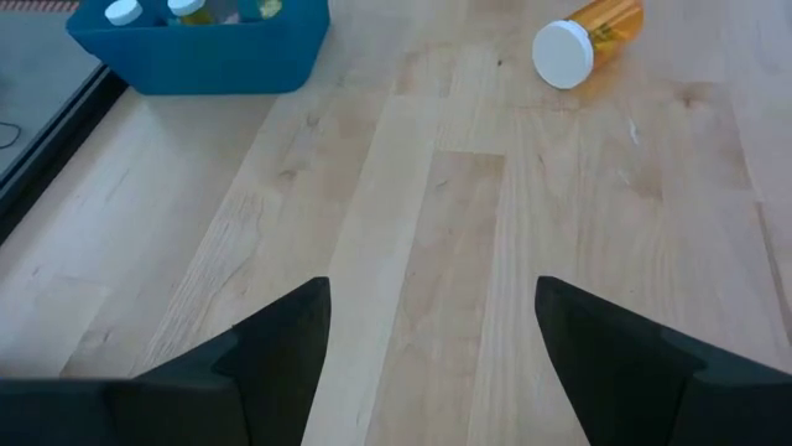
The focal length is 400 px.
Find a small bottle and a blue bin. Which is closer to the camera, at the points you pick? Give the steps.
Small bottle: pixel (578, 42), depth ≈ 25.4 cm
Blue bin: pixel (243, 57), depth ≈ 30.1 cm
Comparison: 25.4 < 30.1
Closer: small bottle
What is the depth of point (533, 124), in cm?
27.5
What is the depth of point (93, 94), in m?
0.341
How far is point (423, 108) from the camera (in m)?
0.298
